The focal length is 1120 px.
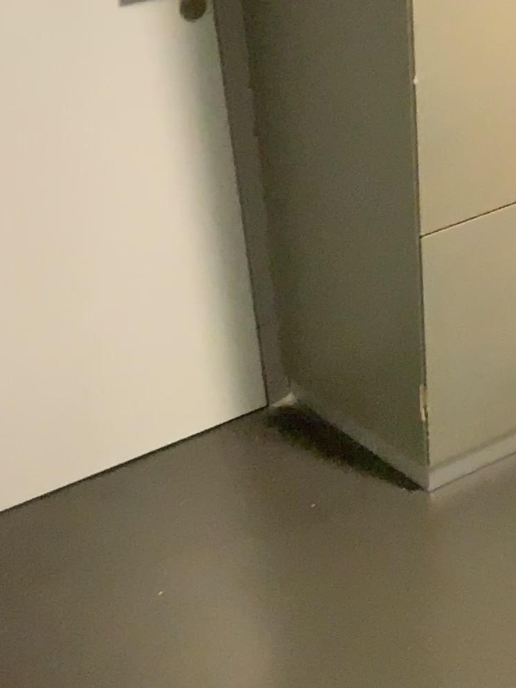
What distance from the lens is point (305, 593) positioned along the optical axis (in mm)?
2050

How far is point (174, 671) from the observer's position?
1.91 metres

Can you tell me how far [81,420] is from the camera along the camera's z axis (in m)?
2.37

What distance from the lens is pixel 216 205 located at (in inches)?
91.6

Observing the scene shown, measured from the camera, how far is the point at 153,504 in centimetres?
233

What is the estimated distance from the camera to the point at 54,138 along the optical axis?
2083mm

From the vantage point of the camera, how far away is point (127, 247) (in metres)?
2.25

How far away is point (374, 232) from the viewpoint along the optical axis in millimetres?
2018

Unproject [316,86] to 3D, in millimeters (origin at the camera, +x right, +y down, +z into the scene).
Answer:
(104, -458, 2003)

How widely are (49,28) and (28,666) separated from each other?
1120 mm

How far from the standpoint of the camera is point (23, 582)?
216 centimetres

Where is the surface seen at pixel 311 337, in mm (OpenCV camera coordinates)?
(113, -14, 2371)

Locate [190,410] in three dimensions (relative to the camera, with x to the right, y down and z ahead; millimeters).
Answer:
(-149, 148, 2488)
